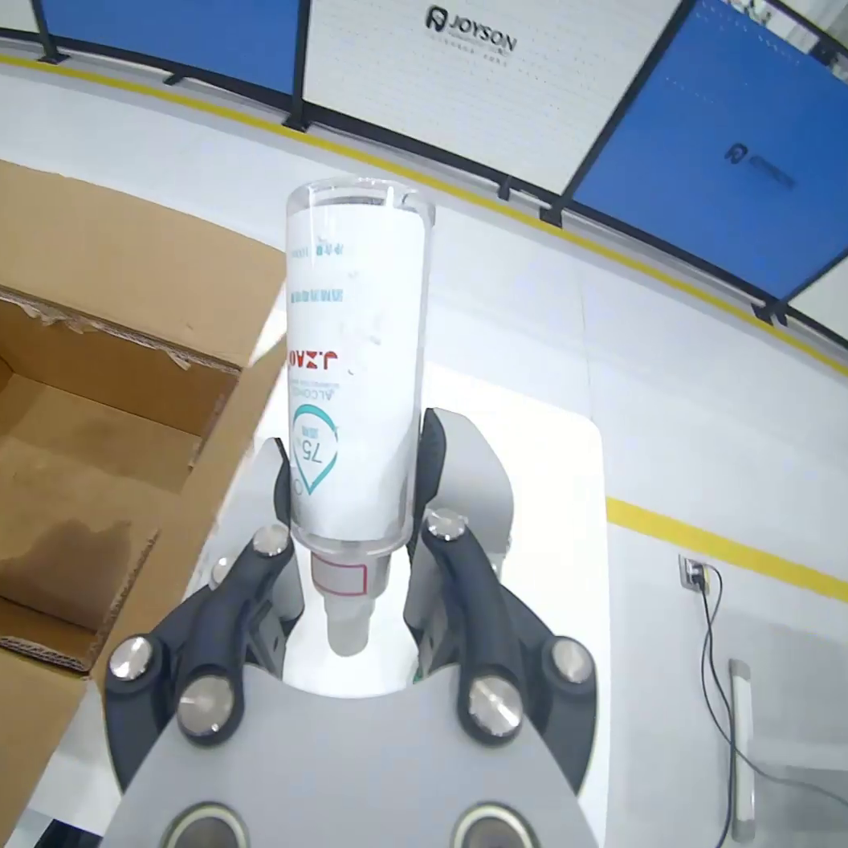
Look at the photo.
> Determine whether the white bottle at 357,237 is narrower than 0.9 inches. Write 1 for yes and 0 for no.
0
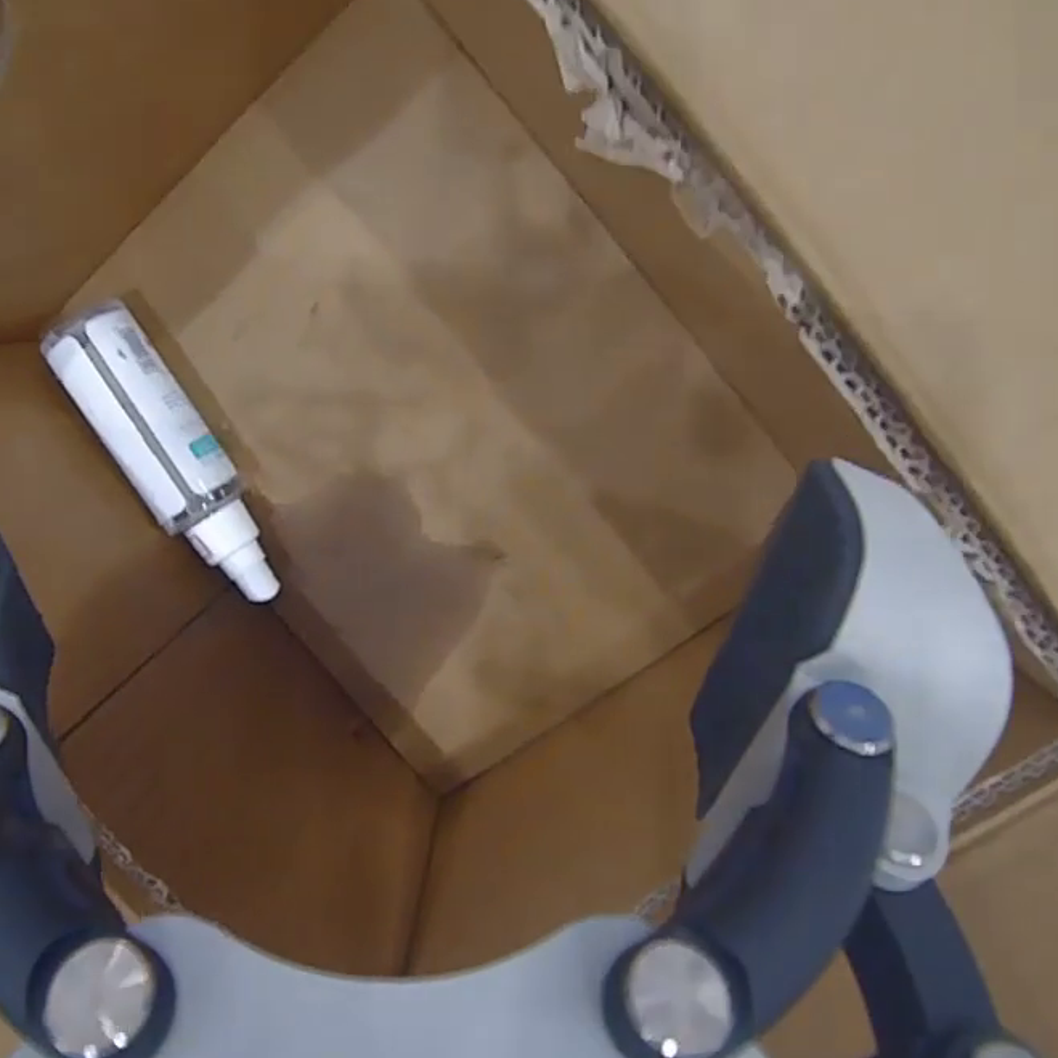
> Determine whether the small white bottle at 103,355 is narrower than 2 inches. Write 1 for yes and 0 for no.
1
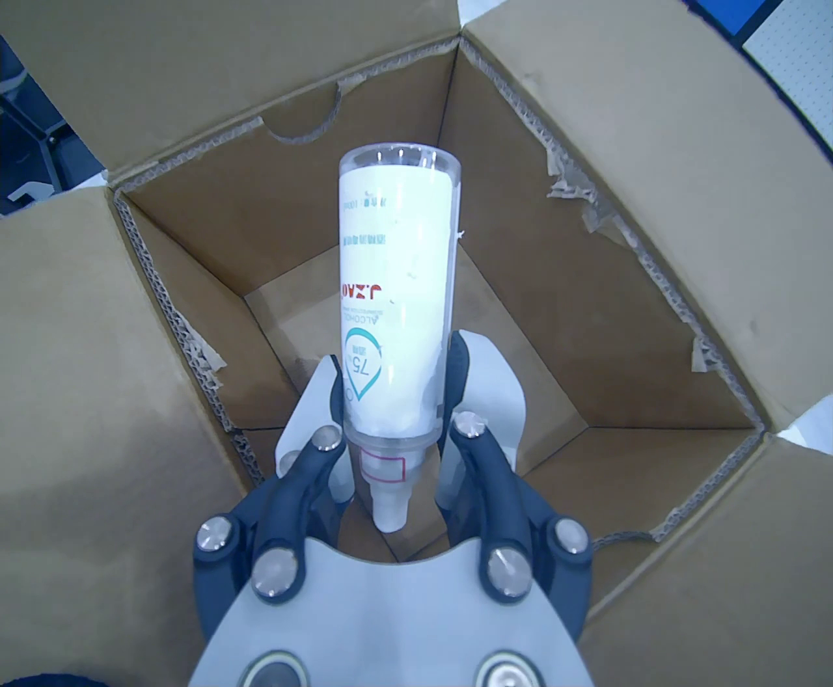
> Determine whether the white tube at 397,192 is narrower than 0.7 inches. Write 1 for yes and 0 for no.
0
